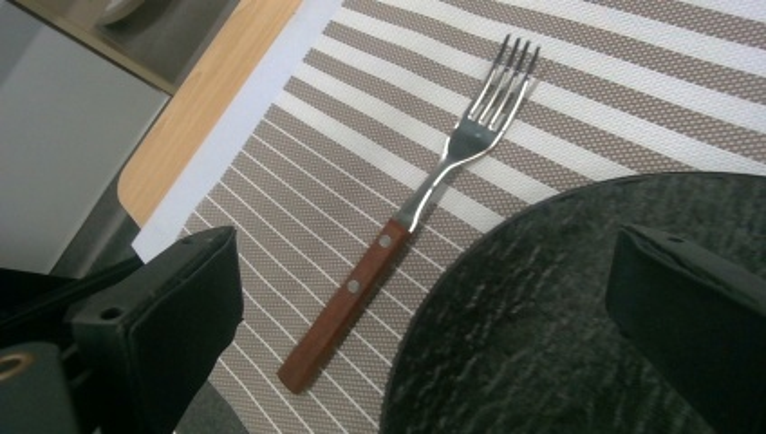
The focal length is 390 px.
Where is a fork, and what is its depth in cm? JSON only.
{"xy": [494, 107], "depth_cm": 19.9}
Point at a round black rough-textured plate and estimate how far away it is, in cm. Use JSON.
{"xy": [517, 362], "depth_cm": 15.1}
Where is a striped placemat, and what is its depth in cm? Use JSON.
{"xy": [647, 103], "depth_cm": 17.1}
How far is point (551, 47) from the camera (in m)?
0.195
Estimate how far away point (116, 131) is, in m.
1.117
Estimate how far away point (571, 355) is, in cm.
14.8
